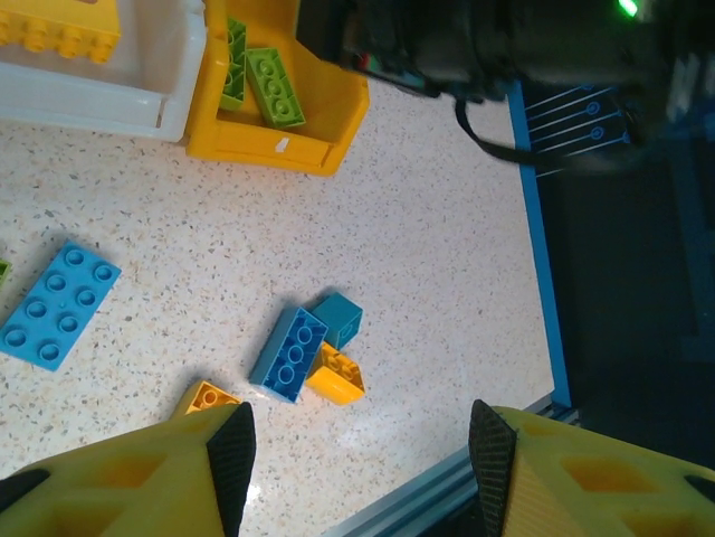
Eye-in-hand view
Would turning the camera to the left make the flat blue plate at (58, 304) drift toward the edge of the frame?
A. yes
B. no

B

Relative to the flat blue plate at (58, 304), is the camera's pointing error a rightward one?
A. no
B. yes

B

